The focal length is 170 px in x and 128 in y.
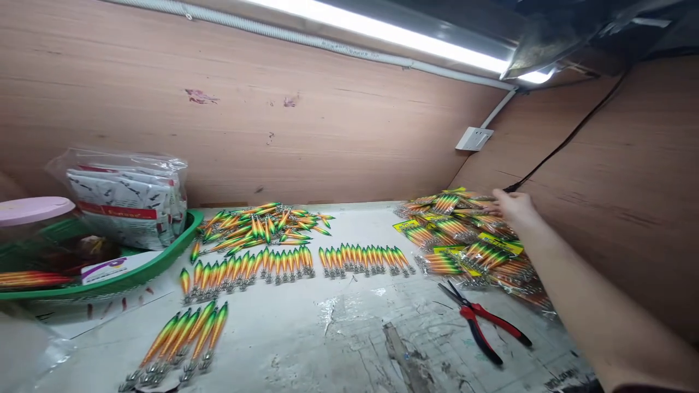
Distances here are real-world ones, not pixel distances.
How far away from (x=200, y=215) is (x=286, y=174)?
0.265m

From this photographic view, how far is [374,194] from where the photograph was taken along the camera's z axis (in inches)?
25.74

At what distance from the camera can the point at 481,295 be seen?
403 mm

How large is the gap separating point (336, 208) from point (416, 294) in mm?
399

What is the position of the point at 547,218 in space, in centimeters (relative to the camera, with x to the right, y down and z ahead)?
(58.7, 8.0, 49.3)

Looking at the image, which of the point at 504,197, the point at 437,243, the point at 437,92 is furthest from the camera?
the point at 437,243

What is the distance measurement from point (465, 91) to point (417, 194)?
458 mm

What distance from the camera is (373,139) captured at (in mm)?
492

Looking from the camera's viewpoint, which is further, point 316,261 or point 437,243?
point 437,243

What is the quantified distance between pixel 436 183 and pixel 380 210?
28.3 centimetres

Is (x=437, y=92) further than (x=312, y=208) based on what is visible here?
No

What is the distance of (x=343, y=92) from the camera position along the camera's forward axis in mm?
391

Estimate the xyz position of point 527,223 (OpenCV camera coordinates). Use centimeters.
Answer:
(32.2, 6.0, 30.0)

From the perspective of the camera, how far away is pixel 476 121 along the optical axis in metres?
0.535

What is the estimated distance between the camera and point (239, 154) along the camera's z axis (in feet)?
1.403

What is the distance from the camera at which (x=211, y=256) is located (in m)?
0.423

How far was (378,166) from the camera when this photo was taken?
22.26 inches

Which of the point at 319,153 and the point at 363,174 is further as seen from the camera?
the point at 363,174

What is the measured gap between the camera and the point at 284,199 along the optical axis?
1.844 feet

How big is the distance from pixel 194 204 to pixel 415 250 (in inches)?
26.44

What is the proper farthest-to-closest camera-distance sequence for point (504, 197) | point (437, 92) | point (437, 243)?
point (437, 243) → point (437, 92) → point (504, 197)

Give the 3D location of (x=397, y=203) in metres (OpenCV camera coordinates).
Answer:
(0.237, 0.040, 0.758)

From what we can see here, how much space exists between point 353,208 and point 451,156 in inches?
17.48
